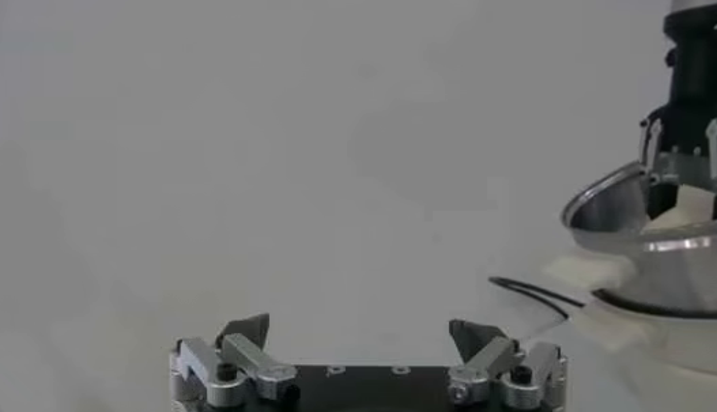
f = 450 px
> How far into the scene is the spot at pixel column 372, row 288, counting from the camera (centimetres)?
roughly 67.5 cm
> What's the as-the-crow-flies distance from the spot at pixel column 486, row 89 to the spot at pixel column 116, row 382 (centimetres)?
roughly 70.1 cm
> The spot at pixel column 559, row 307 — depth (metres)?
roughly 0.720 m
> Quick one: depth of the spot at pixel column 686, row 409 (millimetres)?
roughly 397 mm
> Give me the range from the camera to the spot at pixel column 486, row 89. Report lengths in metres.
roughly 0.681 m
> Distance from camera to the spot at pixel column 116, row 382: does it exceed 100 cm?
no
